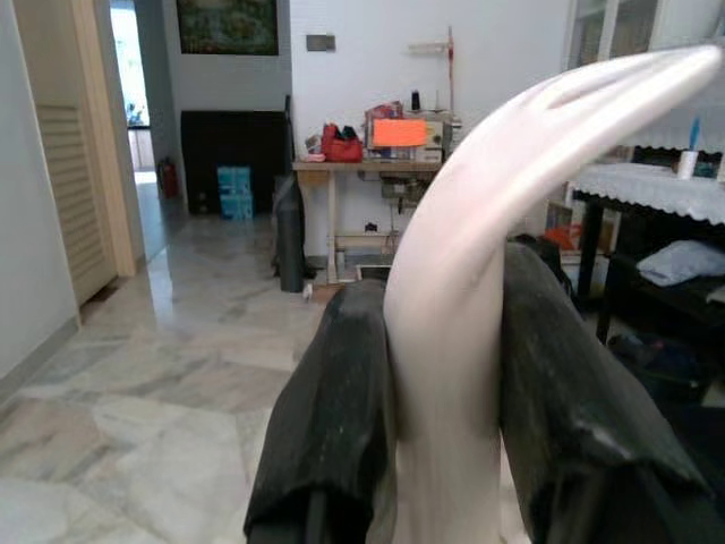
Tell me how far into the scene point x=424, y=485 sits, measured from the camera. Use inches. A rough figure will do. Leave out the unit.
3
What's the camera depth reading for point x=77, y=503? Use inches. A rough figure will do. Leave out the unit.
42
What depth would a depth sensor at the camera report for point x=108, y=450? Use inches. A rough figure will do. Leave out the unit.
48
If I'm looking through this camera, how far away is point x=403, y=389? Use inches. A rough figure will do. Leave out the unit.
3
Now find how far point x=424, y=485 is from point x=468, y=372. Use inches. A rough figure will do. Leave out the unit.
1
is point x=468, y=372 behind point x=133, y=483 depth-wise
Answer yes or no.
No.
i need the depth for point x=441, y=462
Use inches. A rough figure will do. Leave out the unit.
3
